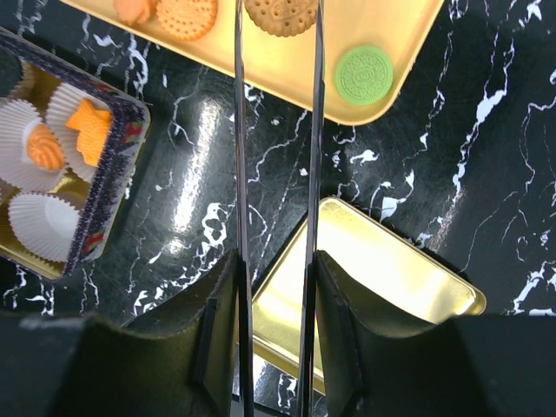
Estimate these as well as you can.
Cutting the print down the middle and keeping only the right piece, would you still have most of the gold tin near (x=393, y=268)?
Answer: Yes.
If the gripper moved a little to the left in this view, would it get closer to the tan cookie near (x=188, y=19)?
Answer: Yes.
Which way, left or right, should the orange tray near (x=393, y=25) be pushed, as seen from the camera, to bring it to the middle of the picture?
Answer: Left.
